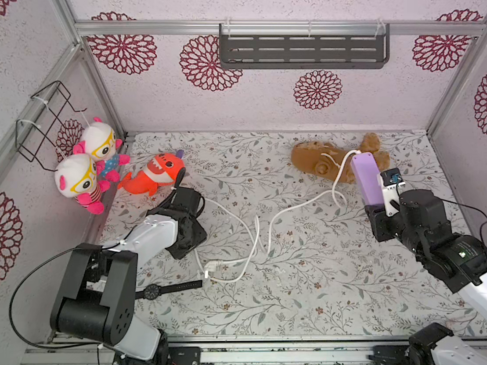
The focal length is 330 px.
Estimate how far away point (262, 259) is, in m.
0.926
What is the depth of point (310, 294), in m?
0.865
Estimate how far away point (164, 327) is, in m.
0.813
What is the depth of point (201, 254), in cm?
93.7
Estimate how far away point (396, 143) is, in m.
1.209
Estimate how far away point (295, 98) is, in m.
1.179
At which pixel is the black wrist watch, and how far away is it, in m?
(151, 291), 0.861 m
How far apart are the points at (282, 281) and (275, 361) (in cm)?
18.9
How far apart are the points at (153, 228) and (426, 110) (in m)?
1.061
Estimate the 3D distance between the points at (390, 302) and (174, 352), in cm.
55.1
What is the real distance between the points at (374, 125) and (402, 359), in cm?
80.3
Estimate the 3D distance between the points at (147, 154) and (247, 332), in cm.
69.5
